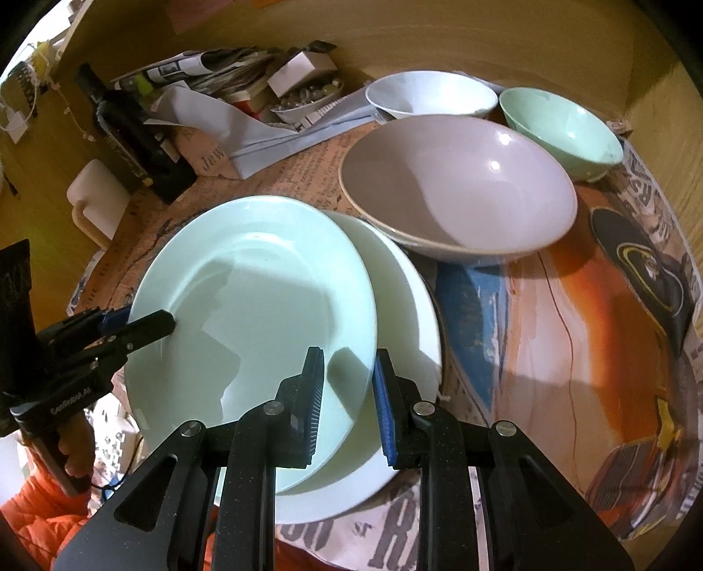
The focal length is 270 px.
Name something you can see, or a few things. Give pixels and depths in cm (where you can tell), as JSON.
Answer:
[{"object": "dark bottle", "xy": [135, 135], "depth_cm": 23.6}, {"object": "pale green plate", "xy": [262, 298], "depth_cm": 16.1}, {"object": "white mug", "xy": [95, 201]}, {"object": "white plate", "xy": [407, 308], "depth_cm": 13.2}, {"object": "mint bowl", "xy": [563, 127]}, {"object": "large mauve bowl", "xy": [456, 189], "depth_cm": 20.4}]

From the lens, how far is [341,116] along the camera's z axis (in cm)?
29.1

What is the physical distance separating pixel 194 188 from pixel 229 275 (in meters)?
0.230

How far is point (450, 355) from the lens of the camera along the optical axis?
14.2 cm

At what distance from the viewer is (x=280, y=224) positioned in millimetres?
164

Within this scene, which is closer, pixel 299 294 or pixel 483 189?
pixel 299 294

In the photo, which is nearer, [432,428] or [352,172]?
[432,428]

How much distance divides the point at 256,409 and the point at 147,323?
126 millimetres

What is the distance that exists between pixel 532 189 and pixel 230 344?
23.3cm

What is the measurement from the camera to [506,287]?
152 millimetres

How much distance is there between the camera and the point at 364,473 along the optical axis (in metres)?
0.100

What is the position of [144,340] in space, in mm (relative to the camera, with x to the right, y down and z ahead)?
(-132, 33, 142)

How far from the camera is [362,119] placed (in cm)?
28.9

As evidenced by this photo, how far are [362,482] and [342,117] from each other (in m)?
0.360

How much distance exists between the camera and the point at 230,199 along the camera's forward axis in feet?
0.924

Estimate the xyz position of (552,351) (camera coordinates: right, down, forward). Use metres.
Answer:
(0.121, 0.035, 0.120)

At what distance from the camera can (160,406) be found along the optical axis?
139mm
